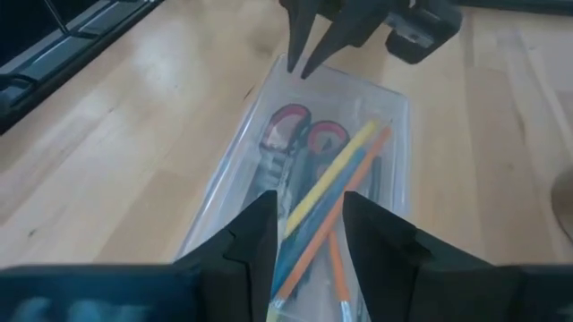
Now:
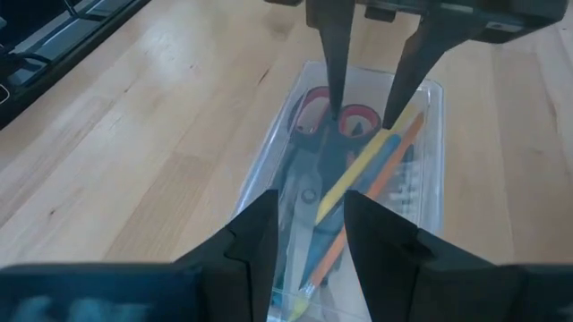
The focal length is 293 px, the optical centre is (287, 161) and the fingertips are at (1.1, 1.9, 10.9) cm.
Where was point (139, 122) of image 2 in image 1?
[123, 141]
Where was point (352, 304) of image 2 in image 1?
[320, 316]
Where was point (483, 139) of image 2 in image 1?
[455, 150]
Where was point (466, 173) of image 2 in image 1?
[437, 182]
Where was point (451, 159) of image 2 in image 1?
[422, 169]
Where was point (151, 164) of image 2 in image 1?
[135, 182]
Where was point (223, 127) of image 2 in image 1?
[206, 145]
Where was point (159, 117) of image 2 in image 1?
[143, 136]
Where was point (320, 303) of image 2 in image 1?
[293, 315]
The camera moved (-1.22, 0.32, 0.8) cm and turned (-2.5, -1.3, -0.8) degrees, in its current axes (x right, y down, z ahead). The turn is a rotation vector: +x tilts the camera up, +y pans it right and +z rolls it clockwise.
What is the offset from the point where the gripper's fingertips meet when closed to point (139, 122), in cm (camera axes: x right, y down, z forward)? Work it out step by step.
Match in image 1: (123, 141)
Lens distortion: small
With the camera's turn undone = (123, 141) rotated by (2.5, 1.3, 0.8) degrees = (131, 126)
Parallax in x = 131 - 139 = -8 px, too small to triangulate
Depth by eye ~ 30.1 cm
Right of the camera ~ -15.4 cm
Down from the camera ~ -4.0 cm
Offset = (right, down, depth) - fingertips = (-15.4, -4.0, 30.1) - (1.1, 1.9, 10.9) = (-16.5, -5.9, 19.2) cm
Between the fingers? no
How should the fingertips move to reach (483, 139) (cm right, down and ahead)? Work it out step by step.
Match in image 1: (455, 150)
Lens distortion: small, but the parallax is too slight for a reliable depth
Depth by eye ~ 28.0 cm
Right of the camera ~ 19.0 cm
Down from the camera ~ -2.1 cm
Offset = (right, down, depth) - fingertips = (19.0, -2.1, 28.0) - (1.1, 1.9, 10.9) = (17.9, -4.0, 17.1) cm
Between the fingers? no
